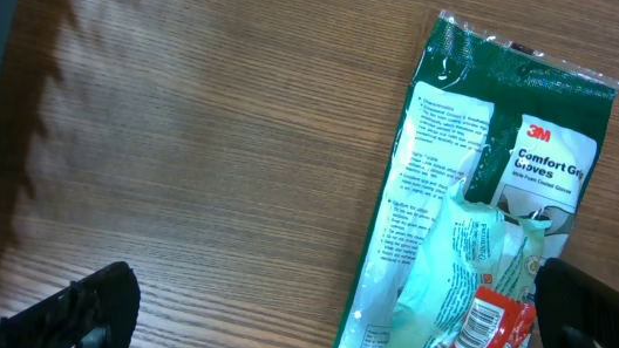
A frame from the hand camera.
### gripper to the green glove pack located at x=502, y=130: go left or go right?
right

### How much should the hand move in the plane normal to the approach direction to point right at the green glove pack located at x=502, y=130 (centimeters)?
right 10.5, down 2.3

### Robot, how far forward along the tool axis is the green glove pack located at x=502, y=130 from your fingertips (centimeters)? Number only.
15.1

